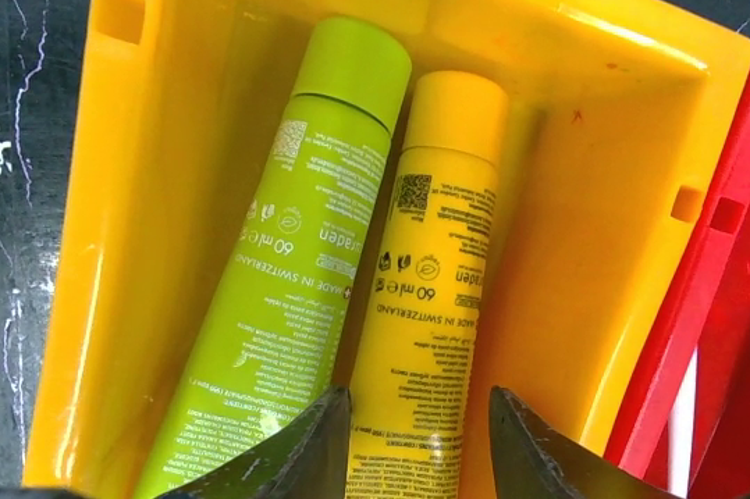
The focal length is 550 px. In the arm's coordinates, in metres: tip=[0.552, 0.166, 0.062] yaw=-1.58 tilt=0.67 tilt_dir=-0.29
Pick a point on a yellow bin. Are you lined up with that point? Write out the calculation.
Yellow bin: at (625, 84)
Going straight down, the gripper lands at: (419, 399)
Gap right in the image: about 0.047 m
Gap up in the image: about 0.080 m
Image right, in the arm's axes = (cos(yaw), sin(yaw)) = (cos(-1.58), sin(-1.58)) = (-0.009, -1.000)
Image up, in the arm's axes = (-sin(yaw), cos(yaw)) = (1.000, -0.009)
Move = gap right * image right + gap up * image up = 0.047 * (-0.009, -1.000) + 0.080 * (1.000, -0.009) = (0.080, -0.048) m
Goal = tip + move = (0.552, 0.166) + (0.080, -0.048) = (0.632, 0.118) m
Length of the move = sqrt(0.080^2 + (-0.048)^2) = 0.093 m
Lined up (within 0.02 m)? 0.093 >= 0.02, so no
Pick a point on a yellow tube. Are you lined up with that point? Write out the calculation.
Yellow tube: at (409, 385)
Going straight down, the gripper lands at: (419, 399)
Gap right in the image: about -0.002 m
Gap up in the image: about 0.004 m
Image right, in the arm's axes = (cos(yaw), sin(yaw)) = (cos(-1.58), sin(-1.58)) = (-0.009, -1.000)
Image up, in the arm's axes = (-sin(yaw), cos(yaw)) = (1.000, -0.009)
Move = gap right * image right + gap up * image up = -0.002 * (-0.009, -1.000) + 0.004 * (1.000, -0.009) = (0.004, 0.002) m
Goal = tip + move = (0.552, 0.166) + (0.004, 0.002) = (0.556, 0.168) m
Length of the move = sqrt(0.004^2 + 0.002^2) = 0.004 m
Lined up (within 0.02 m)? 0.004 < 0.02, so yes
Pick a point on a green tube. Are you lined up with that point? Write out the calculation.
Green tube: at (260, 362)
Going straight down, the gripper lands at: (419, 399)
Gap right in the image: about -0.041 m
Gap up in the image: about 0.014 m
Image right, in the arm's axes = (cos(yaw), sin(yaw)) = (cos(-1.58), sin(-1.58)) = (-0.009, -1.000)
Image up, in the arm's axes = (-sin(yaw), cos(yaw)) = (1.000, -0.009)
Move = gap right * image right + gap up * image up = -0.041 * (-0.009, -1.000) + 0.014 * (1.000, -0.009) = (0.014, 0.041) m
Goal = tip + move = (0.552, 0.166) + (0.014, 0.041) = (0.566, 0.207) m
Length of the move = sqrt(0.014^2 + 0.041^2) = 0.043 m
Lined up (within 0.02 m)? 0.043 >= 0.02, so no
